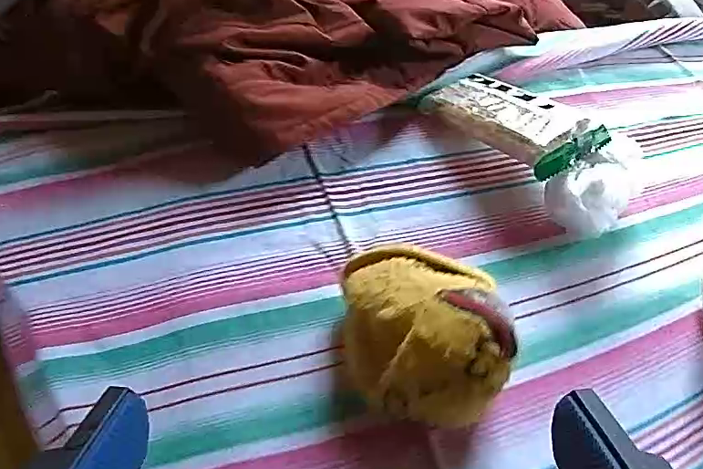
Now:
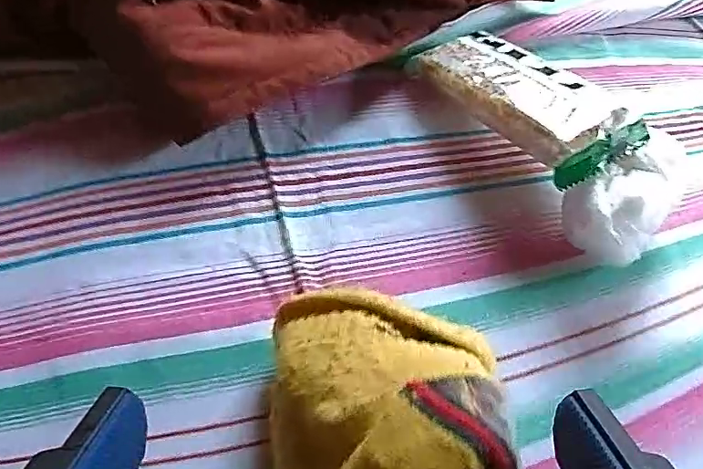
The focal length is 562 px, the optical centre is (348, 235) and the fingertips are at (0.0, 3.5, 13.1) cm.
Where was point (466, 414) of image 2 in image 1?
[477, 305]
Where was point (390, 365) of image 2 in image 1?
[426, 283]
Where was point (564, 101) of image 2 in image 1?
[540, 118]
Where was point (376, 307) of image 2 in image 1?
[412, 254]
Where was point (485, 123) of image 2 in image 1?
[483, 142]
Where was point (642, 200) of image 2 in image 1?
[603, 182]
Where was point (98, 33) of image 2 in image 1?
[184, 87]
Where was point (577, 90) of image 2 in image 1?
[550, 109]
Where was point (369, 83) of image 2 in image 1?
[392, 120]
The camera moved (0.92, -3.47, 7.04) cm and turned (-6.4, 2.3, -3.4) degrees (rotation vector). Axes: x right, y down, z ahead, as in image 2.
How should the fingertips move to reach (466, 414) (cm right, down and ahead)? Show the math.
Match in image 1: (477, 305)
Lens distortion: small
With the camera's turn undone = (477, 305) rotated by (6.4, -2.3, 3.4) degrees = (450, 248)
Parallax in y = 248 - 414 = -166 px
Pixels from centre = 248 - 235 = 13 px
Depth = (focal length * move down - pixels from centre * move ahead) / parallax = (562 * (-3.47) - 13 * 7.04) / (-166) = (-1950.14 - 91.52) / (-166) = -2041.66 / (-166) = 12.3 cm
Right of the camera ~ 2.7 cm
Down from the camera ~ 4.1 cm
From the fingertips = (right, down, depth) - fingertips = (2.7, 4.1, 12.3) - (0.0, 3.5, 13.1) = (2.7, 0.6, -0.8) cm
Between the fingers? maybe
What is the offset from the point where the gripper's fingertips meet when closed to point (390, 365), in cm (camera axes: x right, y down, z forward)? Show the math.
Match in image 1: (426, 283)
Lens distortion: small
With the camera's turn undone = (426, 283) rotated by (6.4, -2.3, 3.4) degrees = (402, 224)
Parallax in y = 224 - 365 = -141 px
Pixels from centre = 224 - 235 = -11 px
Depth = (focal length * move down - pixels from centre * move ahead) / parallax = (562 * (-3.47) - (-11) * 7.04) / (-141) = (-1950.14 - (-77.44)) / (-141) = -1872.7 / (-141) = 13.3 cm
Right of the camera = (x - centre x) * depth / focal length = (390 - 348) * 13.3 / 562 = 1.0 cm
Down from the camera = (y - centre y) * depth / focal length = (365 - 235) * 13.3 / 562 = 3.1 cm
From the fingertips = (right, down, depth) - fingertips = (1.0, 3.1, 13.3) - (0.0, 3.5, 13.1) = (1.0, -0.4, 0.2) cm
Between the fingers? yes
